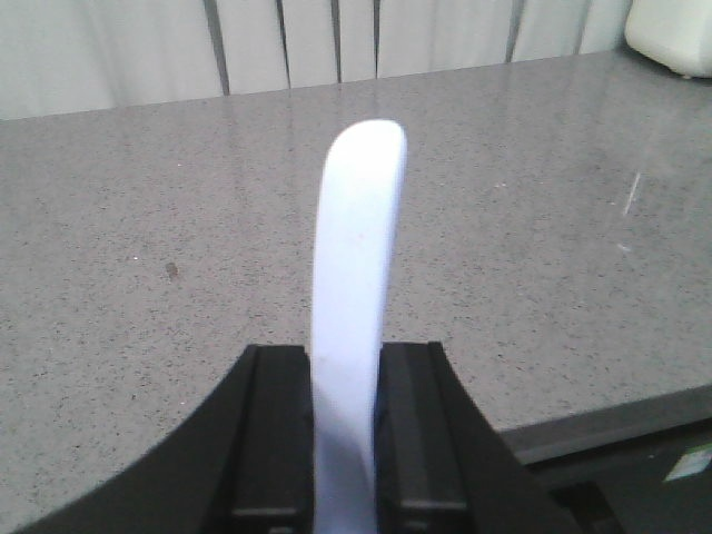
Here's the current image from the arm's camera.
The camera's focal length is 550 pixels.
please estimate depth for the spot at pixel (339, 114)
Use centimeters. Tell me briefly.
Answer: About 79.6 cm.
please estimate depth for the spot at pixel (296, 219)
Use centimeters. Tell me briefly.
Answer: About 60.2 cm.
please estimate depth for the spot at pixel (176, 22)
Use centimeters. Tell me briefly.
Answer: About 78.0 cm.
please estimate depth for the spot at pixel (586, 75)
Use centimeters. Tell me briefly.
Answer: About 87.0 cm.
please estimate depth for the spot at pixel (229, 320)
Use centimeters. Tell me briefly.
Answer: About 48.7 cm.
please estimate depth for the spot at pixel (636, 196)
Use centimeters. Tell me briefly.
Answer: About 61.0 cm.
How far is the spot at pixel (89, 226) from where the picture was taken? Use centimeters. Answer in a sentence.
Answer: The camera is 60.3 cm from the spot at pixel (89, 226).
